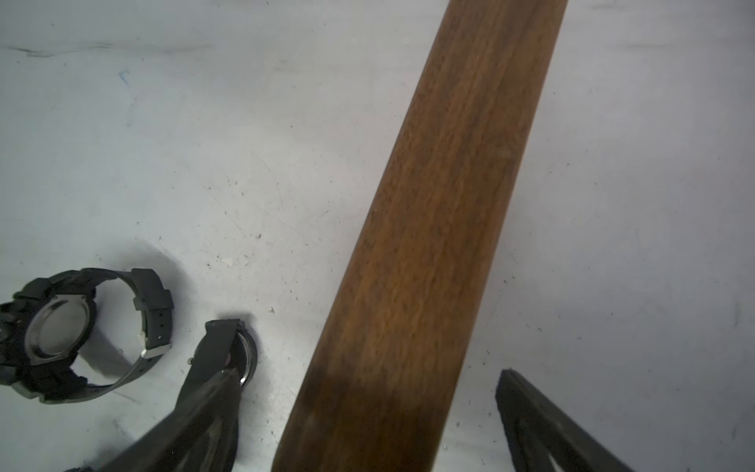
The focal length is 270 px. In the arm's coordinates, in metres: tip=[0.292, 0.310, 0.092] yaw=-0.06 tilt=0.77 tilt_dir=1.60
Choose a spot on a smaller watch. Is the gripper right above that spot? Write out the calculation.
Smaller watch: pixel (247, 355)
Where the gripper would land: (368, 386)
Gap right in the image ≈ -0.081 m
Gap up in the image ≈ 0.002 m
Image right, in the arm's axes = (cos(yaw), sin(yaw)) = (cos(-0.06), sin(-0.06)) = (0.998, -0.060)
Image up, in the arm's axes = (-sin(yaw), cos(yaw)) = (0.060, 0.998)
Move = gap right × image right + gap up × image up = -0.081 × (0.998, -0.060) + 0.002 × (0.060, 0.998) = (-0.081, 0.007) m
Target = tip + move = (0.292, 0.310) + (-0.081, 0.007) = (0.211, 0.317) m
Length of the move = √((-0.081)² + 0.007²) = 0.081 m
Lined up (within 0.02 m)? 0.081 ≥ 0.02, so no
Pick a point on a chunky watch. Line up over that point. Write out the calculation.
Chunky watch: pixel (81, 331)
Where the gripper would land: (368, 386)
Gap right in the image ≈ -0.199 m
Gap up in the image ≈ 0.014 m
Image right, in the arm's axes = (cos(yaw), sin(yaw)) = (cos(-0.06), sin(-0.06)) = (0.998, -0.060)
Image up, in the arm's axes = (-sin(yaw), cos(yaw)) = (0.060, 0.998)
Move = gap right × image right + gap up × image up = -0.199 × (0.998, -0.060) + 0.014 × (0.060, 0.998) = (-0.198, 0.026) m
Target = tip + move = (0.292, 0.310) + (-0.198, 0.026) = (0.094, 0.336) m
Length of the move = √((-0.198)² + 0.026²) = 0.200 m
Lined up to begin with (within 0.02 m)? 0.200 ≥ 0.02, so no
